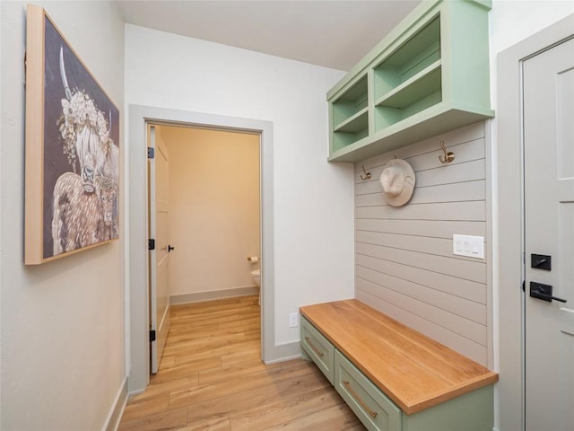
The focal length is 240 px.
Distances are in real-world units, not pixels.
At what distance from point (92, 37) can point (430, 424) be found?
94.9 inches

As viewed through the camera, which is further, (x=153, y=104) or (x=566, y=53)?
(x=153, y=104)

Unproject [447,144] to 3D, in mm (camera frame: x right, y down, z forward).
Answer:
(946, -419, 1437)

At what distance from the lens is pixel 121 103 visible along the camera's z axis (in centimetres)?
164

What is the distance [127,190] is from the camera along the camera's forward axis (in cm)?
169

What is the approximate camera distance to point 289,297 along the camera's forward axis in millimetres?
2113

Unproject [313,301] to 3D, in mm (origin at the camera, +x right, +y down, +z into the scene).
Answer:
(237, 767, 2188)

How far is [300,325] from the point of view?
2.12m

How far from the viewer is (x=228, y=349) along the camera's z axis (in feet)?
7.30

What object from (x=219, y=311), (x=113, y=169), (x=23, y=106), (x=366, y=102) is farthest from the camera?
(x=219, y=311)

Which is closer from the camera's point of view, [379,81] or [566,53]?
[566,53]

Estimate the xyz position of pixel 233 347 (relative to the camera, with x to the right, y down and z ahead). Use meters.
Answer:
(-0.49, 1.22, 2.26)

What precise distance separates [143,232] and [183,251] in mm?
1725

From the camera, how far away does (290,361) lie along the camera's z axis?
2.08 m

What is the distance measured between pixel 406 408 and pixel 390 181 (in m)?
1.28

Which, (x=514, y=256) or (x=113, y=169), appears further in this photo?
(x=113, y=169)

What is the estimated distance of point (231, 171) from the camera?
3.65 m

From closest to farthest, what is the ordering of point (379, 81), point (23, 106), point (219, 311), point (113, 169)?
point (23, 106), point (113, 169), point (379, 81), point (219, 311)

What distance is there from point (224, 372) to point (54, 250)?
1607mm

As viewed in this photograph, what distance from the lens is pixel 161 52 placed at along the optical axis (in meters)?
1.79

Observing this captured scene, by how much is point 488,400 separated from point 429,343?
13.3 inches

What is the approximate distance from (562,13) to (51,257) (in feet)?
6.93

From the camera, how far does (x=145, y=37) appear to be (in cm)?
176
